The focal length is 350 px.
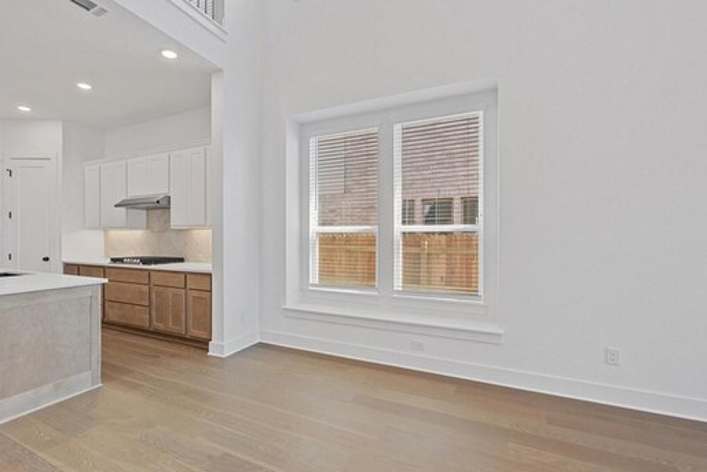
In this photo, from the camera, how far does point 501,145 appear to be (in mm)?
3024

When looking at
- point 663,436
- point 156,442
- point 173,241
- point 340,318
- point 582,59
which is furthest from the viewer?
point 173,241

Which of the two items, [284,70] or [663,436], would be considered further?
[284,70]

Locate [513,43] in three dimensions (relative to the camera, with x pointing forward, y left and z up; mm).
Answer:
(2962, -1252, 1534)

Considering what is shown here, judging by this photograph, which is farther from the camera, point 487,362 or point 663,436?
point 487,362

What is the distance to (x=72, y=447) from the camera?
6.05 ft

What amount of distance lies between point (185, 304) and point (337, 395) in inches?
81.9

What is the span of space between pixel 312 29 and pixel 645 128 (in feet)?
9.83

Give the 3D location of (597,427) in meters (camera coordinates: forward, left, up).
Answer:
(2.40, -1.53, -1.22)

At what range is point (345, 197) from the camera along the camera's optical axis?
12.6 ft

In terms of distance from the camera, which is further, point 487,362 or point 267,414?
point 487,362

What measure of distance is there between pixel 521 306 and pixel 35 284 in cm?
370

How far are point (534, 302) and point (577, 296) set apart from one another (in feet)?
0.92

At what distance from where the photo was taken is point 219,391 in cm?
264

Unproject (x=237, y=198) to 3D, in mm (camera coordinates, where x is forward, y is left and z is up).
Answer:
(3571, 1233, 386)

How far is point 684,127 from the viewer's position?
2576mm

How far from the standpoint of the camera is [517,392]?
2.88 meters

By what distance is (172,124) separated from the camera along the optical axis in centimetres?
486

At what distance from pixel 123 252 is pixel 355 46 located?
4.53 m

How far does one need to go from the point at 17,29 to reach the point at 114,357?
2.98m

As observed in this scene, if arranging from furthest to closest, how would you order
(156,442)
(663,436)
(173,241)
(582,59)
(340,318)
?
(173,241)
(340,318)
(582,59)
(663,436)
(156,442)

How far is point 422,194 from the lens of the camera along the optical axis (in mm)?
3524

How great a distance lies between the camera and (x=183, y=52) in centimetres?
305
